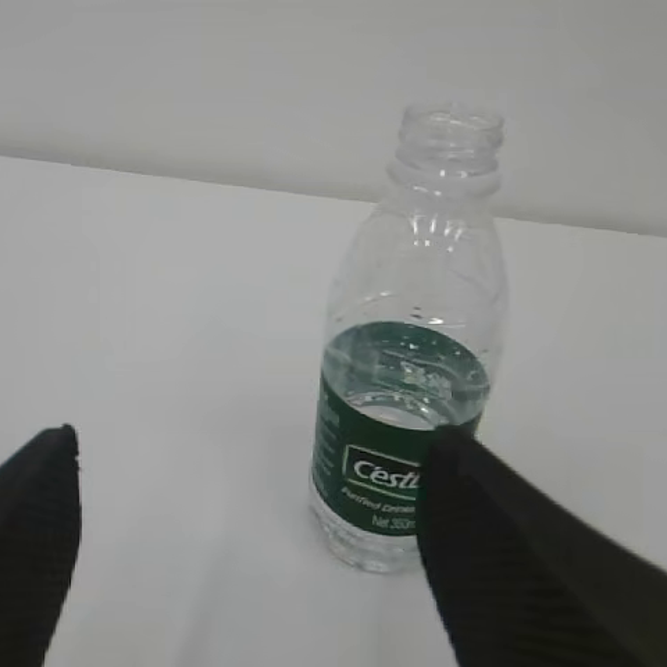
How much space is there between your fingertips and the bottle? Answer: Roughly 0.103 metres.
